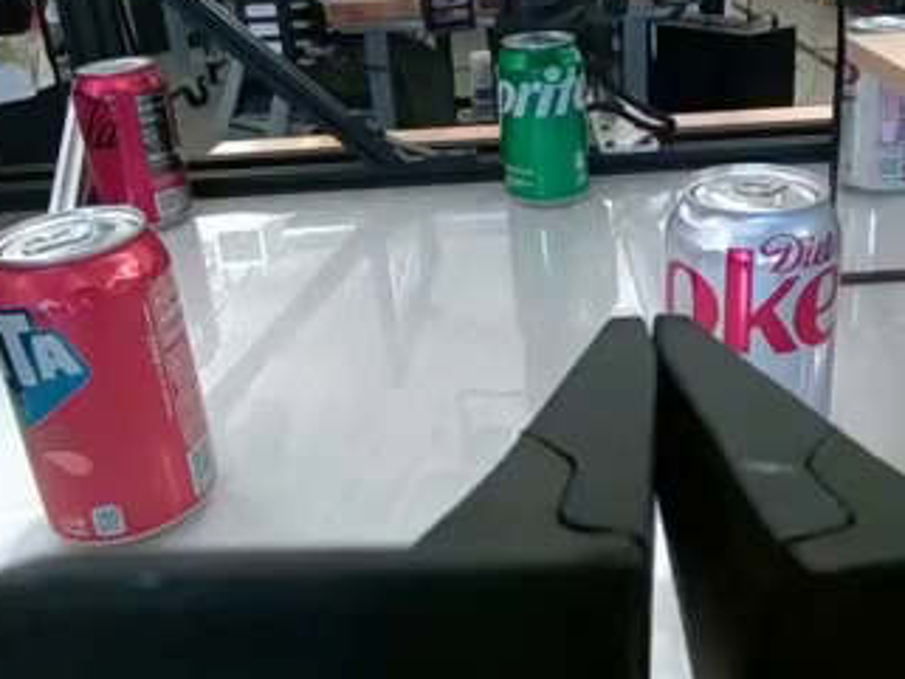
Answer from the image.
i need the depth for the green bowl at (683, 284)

Not in frame.

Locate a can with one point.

(754, 288)

